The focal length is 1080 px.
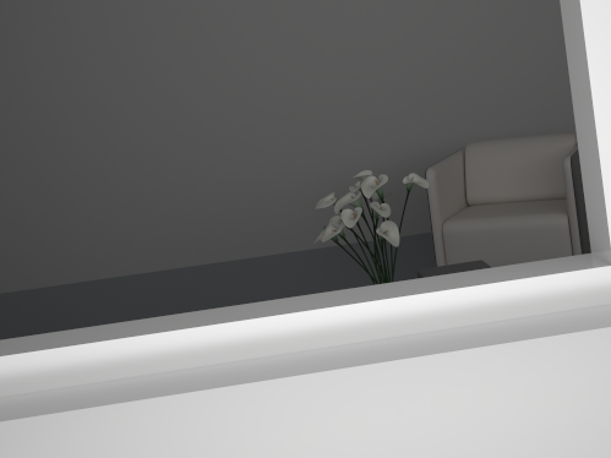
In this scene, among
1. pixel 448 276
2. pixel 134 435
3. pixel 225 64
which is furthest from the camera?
pixel 225 64

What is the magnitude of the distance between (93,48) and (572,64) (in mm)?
5819

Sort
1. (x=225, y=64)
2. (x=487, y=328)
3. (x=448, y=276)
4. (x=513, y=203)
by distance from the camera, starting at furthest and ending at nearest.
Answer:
(x=225, y=64) → (x=513, y=203) → (x=448, y=276) → (x=487, y=328)

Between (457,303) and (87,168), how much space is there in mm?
5863

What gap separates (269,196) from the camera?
24.3 feet

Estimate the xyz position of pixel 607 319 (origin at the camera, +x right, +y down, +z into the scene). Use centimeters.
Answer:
(46, 14, 167)

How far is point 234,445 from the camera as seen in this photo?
2.08 meters

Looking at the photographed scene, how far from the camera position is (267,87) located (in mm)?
7301

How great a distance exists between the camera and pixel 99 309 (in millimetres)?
6511

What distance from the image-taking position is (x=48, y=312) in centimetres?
661

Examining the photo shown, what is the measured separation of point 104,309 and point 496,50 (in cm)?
310

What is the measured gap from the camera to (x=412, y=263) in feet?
21.5

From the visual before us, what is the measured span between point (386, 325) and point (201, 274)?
17.9ft

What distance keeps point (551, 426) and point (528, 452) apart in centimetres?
6

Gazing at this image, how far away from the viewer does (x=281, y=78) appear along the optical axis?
23.9 ft

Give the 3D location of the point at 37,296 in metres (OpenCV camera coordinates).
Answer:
(-1.69, 0.41, 7.13)

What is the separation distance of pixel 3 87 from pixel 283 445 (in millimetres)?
5651

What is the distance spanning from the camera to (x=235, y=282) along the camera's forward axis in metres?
6.74

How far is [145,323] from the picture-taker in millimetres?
1787

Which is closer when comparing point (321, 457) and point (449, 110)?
point (321, 457)

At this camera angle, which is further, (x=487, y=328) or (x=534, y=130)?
(x=534, y=130)

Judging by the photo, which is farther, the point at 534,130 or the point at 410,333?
the point at 534,130

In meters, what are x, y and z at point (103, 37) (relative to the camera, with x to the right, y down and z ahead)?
(-1.36, -1.27, 7.19)
